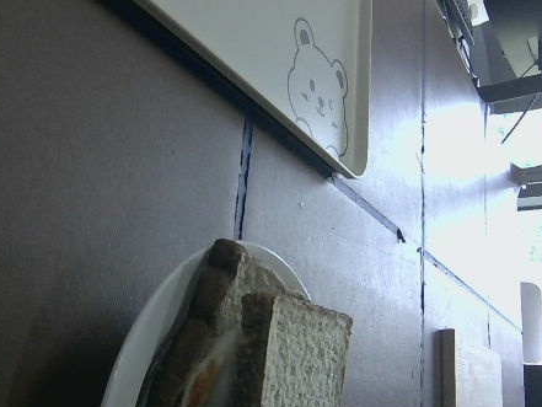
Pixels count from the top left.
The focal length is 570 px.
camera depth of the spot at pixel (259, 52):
15.4 inches
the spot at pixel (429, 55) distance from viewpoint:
31.6 inches
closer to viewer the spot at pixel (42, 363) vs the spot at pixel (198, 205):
The spot at pixel (42, 363)
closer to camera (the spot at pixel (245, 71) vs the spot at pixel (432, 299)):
The spot at pixel (245, 71)
